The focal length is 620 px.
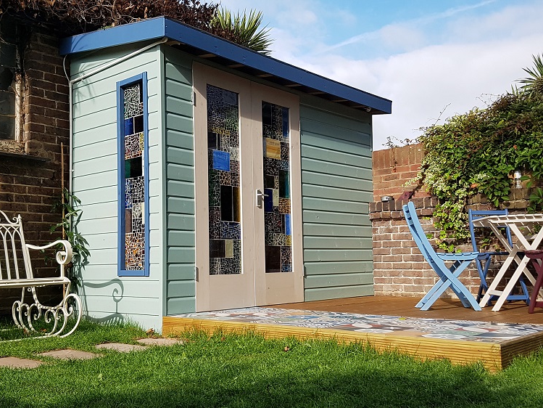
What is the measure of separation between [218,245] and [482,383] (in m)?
2.97

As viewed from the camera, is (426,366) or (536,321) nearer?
(426,366)

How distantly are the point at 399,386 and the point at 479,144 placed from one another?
438cm

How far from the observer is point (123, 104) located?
559 cm

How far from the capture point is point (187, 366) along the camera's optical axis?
11.7ft

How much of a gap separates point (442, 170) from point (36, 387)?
5.28 m

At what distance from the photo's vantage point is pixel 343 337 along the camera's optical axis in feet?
12.9

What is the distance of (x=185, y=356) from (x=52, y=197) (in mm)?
2884

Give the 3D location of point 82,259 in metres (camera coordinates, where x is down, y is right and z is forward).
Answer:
(0.52, -1.79, 5.80)

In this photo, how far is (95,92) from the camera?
5.89 m

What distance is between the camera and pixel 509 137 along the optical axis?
667 cm

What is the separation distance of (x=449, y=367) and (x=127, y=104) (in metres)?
3.61

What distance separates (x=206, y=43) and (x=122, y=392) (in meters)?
3.30

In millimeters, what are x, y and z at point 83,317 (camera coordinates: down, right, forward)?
(1067, -1771, 5774)

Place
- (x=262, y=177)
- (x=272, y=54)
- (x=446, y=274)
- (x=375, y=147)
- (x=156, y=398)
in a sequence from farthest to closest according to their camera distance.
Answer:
(x=272, y=54), (x=375, y=147), (x=262, y=177), (x=446, y=274), (x=156, y=398)

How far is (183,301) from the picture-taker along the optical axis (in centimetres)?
519

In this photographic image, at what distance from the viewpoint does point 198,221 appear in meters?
5.39

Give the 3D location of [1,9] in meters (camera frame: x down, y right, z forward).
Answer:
(-1.80, -2.49, 5.64)

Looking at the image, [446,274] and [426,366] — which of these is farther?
[446,274]

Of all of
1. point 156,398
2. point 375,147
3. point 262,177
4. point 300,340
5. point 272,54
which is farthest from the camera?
point 272,54

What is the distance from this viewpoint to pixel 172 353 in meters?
3.97

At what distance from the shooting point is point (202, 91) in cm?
559

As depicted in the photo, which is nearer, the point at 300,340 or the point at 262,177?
the point at 300,340
